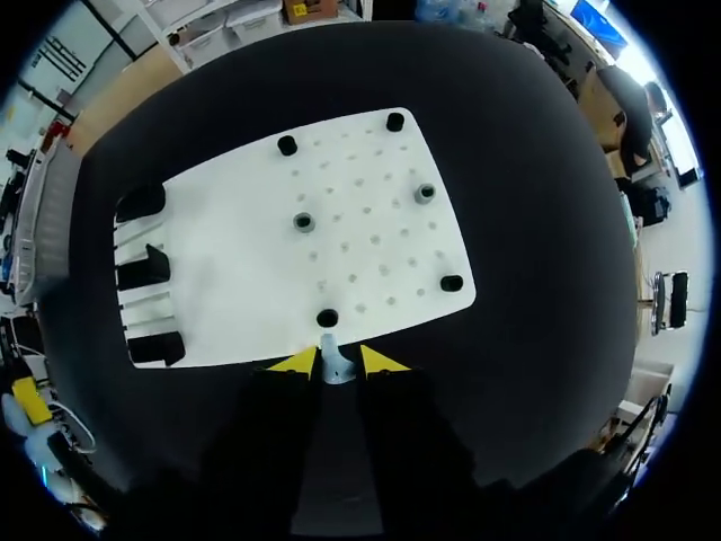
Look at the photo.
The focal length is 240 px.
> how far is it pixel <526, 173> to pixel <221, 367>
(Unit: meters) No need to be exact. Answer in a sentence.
It's about 0.30m.
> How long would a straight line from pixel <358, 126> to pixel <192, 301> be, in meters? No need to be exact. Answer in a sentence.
That's roughly 0.18m.
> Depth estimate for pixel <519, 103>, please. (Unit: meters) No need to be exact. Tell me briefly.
Somewhere near 0.17m.
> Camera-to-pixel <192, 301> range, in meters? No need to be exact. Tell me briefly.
Looks like 0.15m.
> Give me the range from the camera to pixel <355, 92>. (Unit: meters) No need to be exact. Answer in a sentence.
Its depth is about 0.17m.
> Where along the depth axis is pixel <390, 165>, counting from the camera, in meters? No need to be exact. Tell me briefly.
Maybe 0.15m.
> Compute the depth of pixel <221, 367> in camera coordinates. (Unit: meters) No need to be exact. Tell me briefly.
Roughly 0.15m from the viewpoint.
